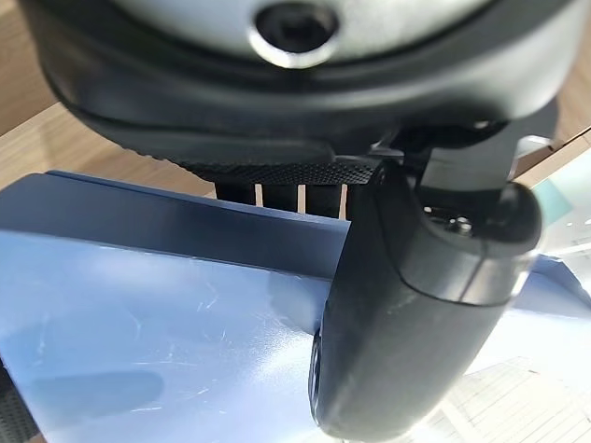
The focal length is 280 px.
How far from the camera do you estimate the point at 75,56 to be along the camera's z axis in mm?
49

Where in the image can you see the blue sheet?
(155,334)

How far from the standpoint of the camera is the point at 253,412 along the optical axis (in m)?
0.140

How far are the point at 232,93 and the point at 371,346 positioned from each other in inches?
2.70

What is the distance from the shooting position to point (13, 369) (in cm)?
12.0

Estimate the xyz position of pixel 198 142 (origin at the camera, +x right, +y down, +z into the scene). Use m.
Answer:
(-0.020, -0.016, 0.061)

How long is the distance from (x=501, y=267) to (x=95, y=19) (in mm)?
82

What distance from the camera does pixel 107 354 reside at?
0.403 ft

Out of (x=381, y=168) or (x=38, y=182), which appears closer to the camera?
(x=381, y=168)

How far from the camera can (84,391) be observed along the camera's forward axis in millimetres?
132

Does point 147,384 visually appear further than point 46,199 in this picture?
Yes

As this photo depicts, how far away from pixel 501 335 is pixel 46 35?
6.68 inches

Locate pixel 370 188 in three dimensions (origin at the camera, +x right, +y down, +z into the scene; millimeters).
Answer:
(19, -8, 70)

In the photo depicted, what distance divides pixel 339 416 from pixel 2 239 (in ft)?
0.409

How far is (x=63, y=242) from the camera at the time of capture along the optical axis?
96 mm

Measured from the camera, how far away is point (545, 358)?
12.5 centimetres

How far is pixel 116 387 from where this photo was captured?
0.438ft

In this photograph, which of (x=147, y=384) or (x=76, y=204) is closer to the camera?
(x=76, y=204)
